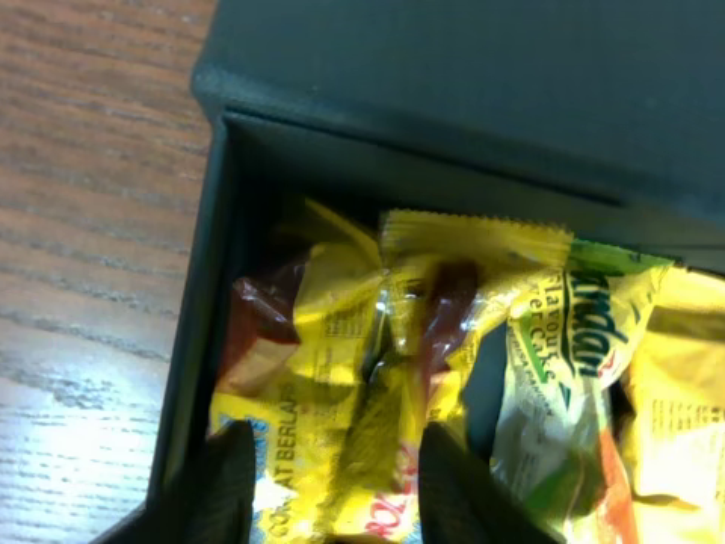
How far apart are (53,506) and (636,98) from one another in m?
0.200

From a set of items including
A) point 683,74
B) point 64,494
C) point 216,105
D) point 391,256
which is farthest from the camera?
point 64,494

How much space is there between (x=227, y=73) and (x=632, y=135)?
7.3 cm

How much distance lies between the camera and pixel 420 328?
134mm

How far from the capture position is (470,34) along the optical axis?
92 mm

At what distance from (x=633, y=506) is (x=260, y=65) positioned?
0.158 m

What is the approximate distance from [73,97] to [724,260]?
7.66 inches

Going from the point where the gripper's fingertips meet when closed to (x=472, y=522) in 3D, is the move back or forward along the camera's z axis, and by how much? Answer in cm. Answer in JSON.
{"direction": "back", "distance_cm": 3.5}

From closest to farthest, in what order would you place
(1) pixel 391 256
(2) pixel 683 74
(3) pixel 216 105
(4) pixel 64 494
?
(3) pixel 216 105
(2) pixel 683 74
(1) pixel 391 256
(4) pixel 64 494

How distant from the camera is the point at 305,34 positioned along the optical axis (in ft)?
0.268

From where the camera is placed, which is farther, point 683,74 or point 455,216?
point 455,216

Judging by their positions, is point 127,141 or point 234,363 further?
point 127,141

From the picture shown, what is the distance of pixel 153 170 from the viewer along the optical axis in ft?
0.501

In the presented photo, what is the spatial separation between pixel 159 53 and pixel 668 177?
0.143 meters

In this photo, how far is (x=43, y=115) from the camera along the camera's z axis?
0.476 feet

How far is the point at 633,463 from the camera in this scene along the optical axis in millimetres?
154

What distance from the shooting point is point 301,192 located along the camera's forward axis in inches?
5.27

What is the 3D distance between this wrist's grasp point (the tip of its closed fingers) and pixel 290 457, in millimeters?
30

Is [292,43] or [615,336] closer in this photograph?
[292,43]

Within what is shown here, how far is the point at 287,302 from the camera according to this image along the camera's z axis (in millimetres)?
121

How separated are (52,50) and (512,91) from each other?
13.9 cm

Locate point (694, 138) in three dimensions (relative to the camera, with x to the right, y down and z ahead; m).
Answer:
(0.063, -0.026, 0.097)

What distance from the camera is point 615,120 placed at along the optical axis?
9.4 cm

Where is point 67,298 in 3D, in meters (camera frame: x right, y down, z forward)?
(-0.095, 0.008, 0.151)

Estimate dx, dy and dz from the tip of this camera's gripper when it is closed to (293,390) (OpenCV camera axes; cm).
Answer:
(-1.0, -0.4, 2.6)

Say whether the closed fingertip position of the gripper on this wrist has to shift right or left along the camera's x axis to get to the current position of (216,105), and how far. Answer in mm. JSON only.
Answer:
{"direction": "left", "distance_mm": 17}

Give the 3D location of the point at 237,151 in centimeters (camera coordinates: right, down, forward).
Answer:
(-2.4, -2.3, 9.2)
